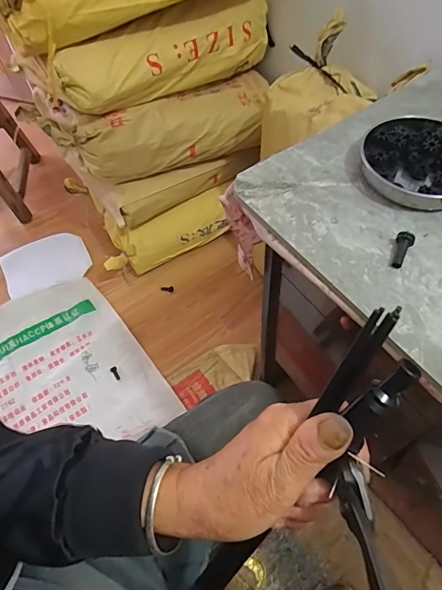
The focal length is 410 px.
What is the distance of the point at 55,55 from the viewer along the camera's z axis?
871 mm

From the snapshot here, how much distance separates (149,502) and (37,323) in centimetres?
117.9

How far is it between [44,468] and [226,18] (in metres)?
1.127

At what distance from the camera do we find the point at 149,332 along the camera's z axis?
1278mm

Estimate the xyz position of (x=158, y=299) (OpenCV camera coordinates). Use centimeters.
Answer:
(-20.1, 1.2, 134.8)

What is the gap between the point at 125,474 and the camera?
10.89 inches

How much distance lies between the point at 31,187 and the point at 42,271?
465 mm

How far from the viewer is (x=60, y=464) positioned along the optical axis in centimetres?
26.9

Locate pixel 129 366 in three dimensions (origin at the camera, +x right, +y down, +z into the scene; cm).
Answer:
(-26.2, 20.6, 121.8)

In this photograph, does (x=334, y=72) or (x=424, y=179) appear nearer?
(x=424, y=179)

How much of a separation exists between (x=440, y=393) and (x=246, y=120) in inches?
39.39

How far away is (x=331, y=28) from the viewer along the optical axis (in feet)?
2.882

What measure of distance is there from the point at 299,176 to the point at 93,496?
1.291 feet

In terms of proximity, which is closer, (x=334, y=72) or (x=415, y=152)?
(x=415, y=152)

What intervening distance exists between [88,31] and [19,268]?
874 mm

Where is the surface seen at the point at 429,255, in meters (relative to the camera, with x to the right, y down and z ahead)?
(0.215, -0.041, 0.416)

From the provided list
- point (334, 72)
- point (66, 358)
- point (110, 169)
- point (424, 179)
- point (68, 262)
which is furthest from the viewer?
point (68, 262)

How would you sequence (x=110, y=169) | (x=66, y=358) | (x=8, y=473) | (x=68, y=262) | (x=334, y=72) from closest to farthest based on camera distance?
(x=8, y=473), (x=334, y=72), (x=110, y=169), (x=66, y=358), (x=68, y=262)

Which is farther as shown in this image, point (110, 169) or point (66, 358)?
point (66, 358)

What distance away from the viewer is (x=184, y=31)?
3.267 feet

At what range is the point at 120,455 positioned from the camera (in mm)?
285

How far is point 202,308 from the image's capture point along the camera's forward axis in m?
1.313

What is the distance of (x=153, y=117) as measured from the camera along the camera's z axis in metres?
1.065
